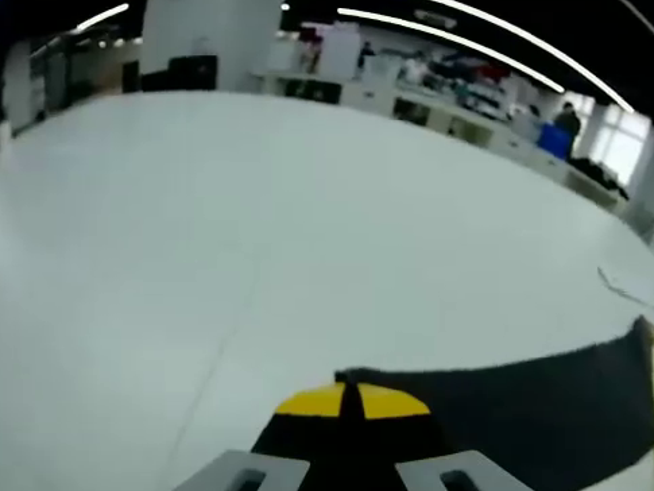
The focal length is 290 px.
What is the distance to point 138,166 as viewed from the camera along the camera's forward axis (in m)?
0.304

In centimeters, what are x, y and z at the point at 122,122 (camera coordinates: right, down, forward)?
(-48.7, -29.7, 50.0)

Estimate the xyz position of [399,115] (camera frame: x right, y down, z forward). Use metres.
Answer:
(1.149, -2.149, 4.246)

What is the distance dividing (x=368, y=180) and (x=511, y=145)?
2097 millimetres

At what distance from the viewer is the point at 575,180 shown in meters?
1.854

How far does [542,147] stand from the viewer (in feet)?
6.227

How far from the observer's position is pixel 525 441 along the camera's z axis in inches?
4.04

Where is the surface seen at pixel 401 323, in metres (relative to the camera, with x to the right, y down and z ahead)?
(0.046, 0.048, 0.169)

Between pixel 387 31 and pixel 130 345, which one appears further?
pixel 387 31

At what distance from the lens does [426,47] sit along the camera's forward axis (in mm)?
4641

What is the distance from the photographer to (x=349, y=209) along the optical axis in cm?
27.5

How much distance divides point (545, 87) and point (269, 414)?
263.09 inches

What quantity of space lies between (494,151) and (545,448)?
2.265 metres

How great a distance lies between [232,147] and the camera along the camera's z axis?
37.7cm

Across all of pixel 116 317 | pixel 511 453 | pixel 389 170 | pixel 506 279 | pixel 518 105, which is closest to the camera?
pixel 511 453

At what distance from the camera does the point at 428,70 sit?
4.786 meters

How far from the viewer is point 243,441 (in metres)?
0.100

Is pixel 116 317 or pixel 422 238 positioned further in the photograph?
pixel 422 238

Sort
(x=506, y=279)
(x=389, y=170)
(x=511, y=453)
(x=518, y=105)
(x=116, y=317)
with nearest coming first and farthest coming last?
1. (x=511, y=453)
2. (x=116, y=317)
3. (x=506, y=279)
4. (x=389, y=170)
5. (x=518, y=105)

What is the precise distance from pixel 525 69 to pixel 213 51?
5747mm

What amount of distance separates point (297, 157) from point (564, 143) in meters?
2.591

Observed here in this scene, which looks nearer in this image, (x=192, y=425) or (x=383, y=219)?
(x=192, y=425)

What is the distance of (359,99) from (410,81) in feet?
12.912
